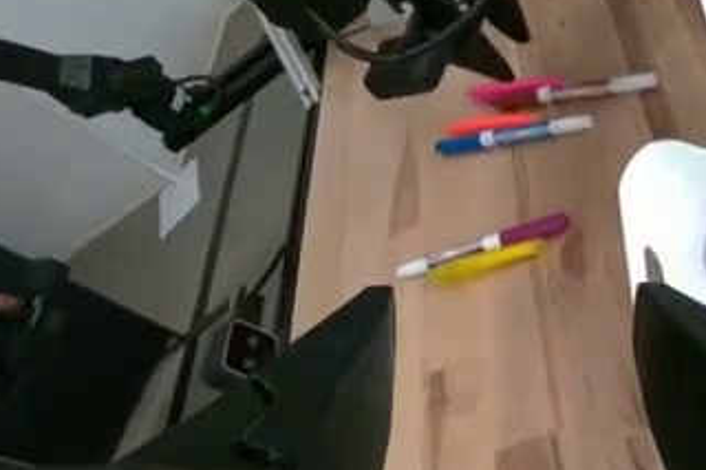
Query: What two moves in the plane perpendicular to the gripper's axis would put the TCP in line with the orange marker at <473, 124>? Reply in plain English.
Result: In the gripper's frame, pointing the fingers straight at the orange marker at <473, 124> calls for a shift of 0.2cm right and 8.8cm down.
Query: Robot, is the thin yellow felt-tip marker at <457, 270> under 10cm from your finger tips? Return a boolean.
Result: false
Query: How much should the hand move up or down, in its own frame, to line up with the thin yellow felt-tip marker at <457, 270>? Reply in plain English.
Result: The up/down offset of the thin yellow felt-tip marker at <457, 270> from the tool axis, in the gripper frame, is 15.6cm down.
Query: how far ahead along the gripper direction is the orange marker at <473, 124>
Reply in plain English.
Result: The along-axis distance from the fingertips to the orange marker at <473, 124> works out to 42.5cm.
